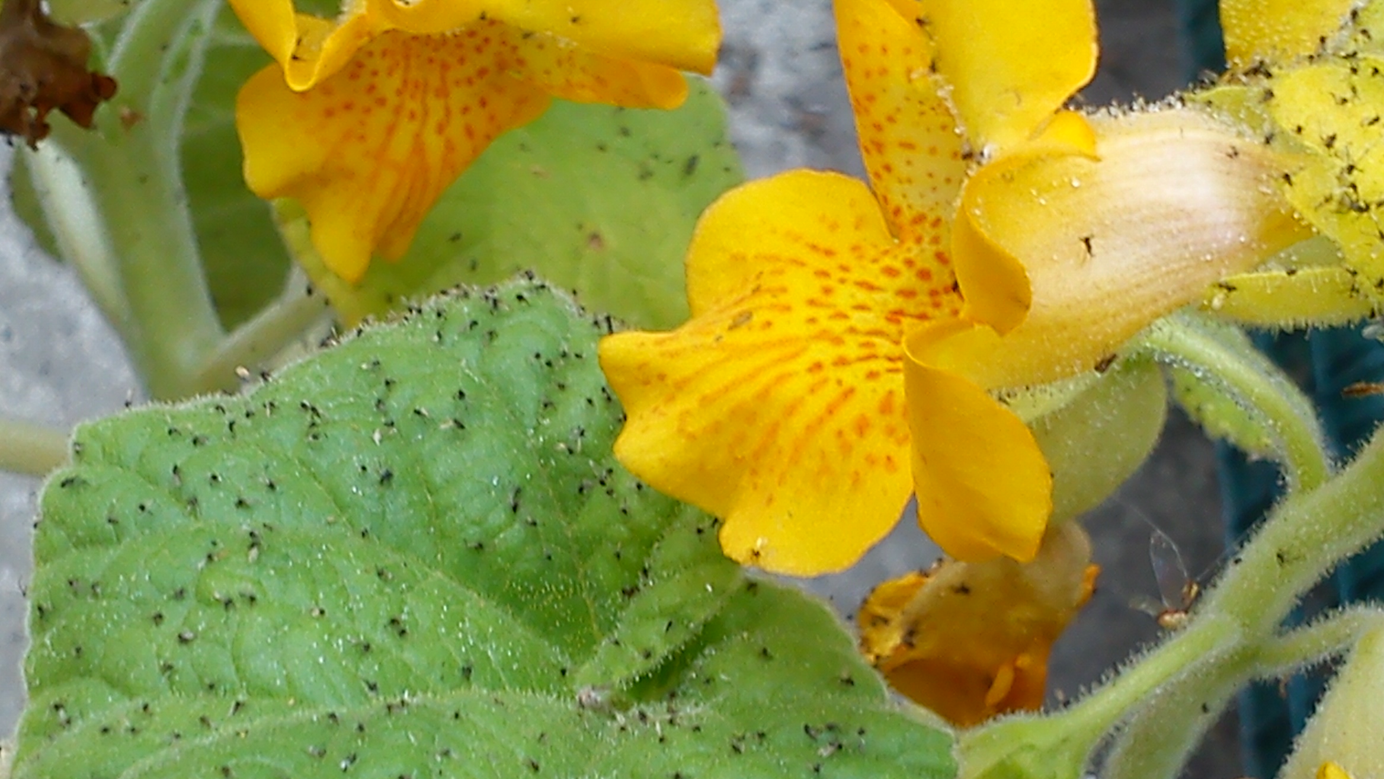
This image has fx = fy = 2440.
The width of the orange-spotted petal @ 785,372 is 2.5 cm.
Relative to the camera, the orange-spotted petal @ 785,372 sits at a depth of 15.2 cm.
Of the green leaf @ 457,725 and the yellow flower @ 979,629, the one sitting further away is the yellow flower.
